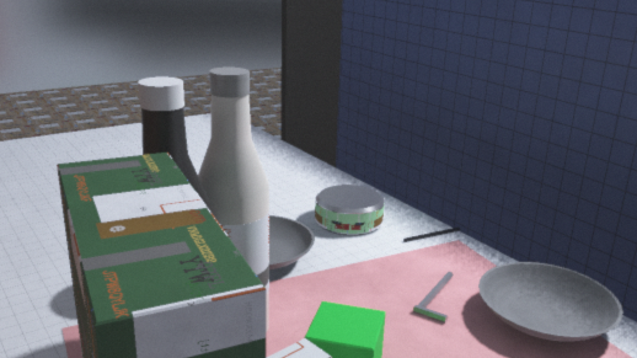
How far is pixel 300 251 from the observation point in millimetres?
682

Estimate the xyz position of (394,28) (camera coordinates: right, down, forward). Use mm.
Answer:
(147, -291, 1215)

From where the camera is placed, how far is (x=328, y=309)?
19.69 inches

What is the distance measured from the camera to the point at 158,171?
0.340 metres

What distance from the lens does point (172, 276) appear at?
238mm

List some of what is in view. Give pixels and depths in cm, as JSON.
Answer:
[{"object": "hex key", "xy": [429, 297], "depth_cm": 60.7}, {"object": "bowl", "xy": [550, 302], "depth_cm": 60.9}, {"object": "box", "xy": [165, 332], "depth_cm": 22.1}]

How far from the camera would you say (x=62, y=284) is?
62.8cm

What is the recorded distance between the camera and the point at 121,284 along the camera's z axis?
231mm

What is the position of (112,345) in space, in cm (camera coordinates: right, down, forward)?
(-6.9, 5.6, 21.4)

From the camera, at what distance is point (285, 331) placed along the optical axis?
0.561m

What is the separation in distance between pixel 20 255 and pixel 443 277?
0.449 metres

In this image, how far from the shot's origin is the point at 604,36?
861 millimetres
